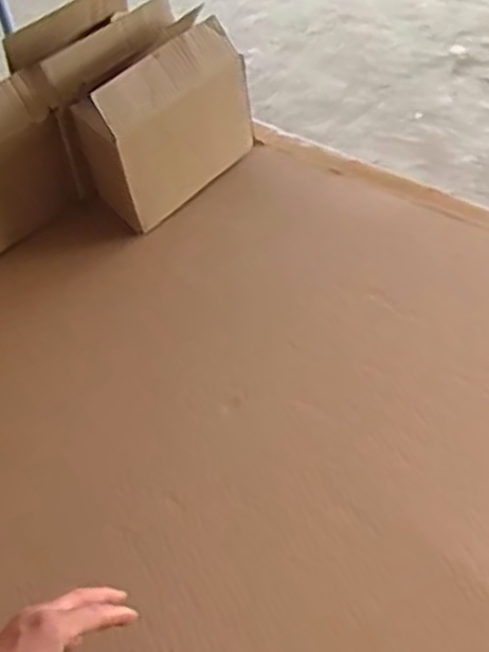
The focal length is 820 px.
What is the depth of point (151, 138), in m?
0.907
